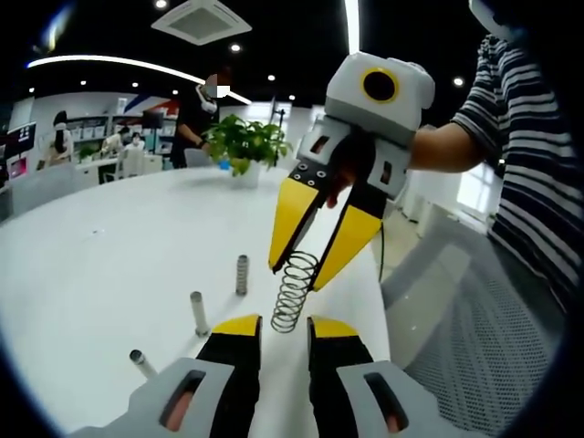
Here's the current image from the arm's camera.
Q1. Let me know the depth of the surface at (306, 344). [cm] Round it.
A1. Around 18cm.

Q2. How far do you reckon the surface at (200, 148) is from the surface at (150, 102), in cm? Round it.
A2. I'd say 422cm.

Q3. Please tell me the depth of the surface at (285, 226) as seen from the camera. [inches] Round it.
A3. 4in from the camera.

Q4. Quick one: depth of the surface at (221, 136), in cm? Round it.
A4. The camera is 75cm from the surface at (221, 136).

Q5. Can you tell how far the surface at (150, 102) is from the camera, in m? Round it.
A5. I'd say 3.14m.

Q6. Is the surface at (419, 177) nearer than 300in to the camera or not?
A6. Yep

